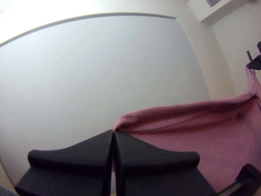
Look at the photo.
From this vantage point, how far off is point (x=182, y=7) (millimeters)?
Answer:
1274 mm
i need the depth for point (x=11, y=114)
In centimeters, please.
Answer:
50.5 cm
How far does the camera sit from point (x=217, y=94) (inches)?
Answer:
47.1 in
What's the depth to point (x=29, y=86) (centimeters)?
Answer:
57.9 cm
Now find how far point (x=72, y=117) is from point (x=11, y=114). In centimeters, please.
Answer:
42.3 cm
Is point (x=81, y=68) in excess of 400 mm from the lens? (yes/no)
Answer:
yes
